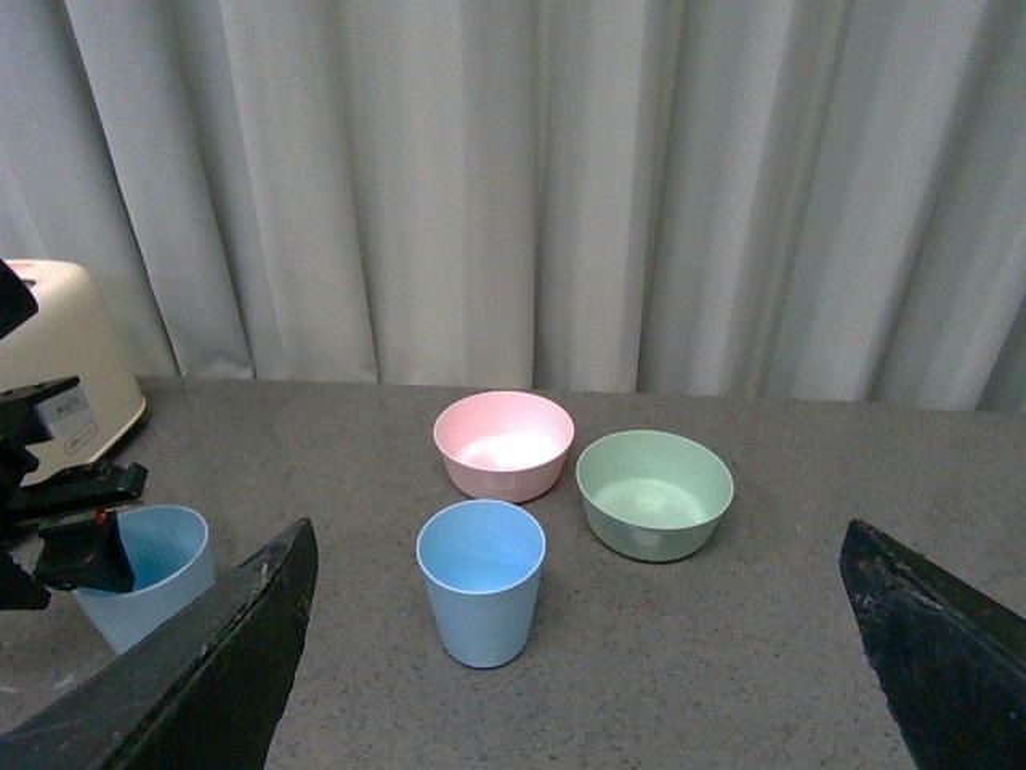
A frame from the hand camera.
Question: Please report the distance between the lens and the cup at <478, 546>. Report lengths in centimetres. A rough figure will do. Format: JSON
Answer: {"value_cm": 43}

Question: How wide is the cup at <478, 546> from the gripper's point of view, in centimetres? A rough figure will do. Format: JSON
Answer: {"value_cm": 6}

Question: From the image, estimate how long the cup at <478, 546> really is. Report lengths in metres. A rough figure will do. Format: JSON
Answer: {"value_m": 0.10}

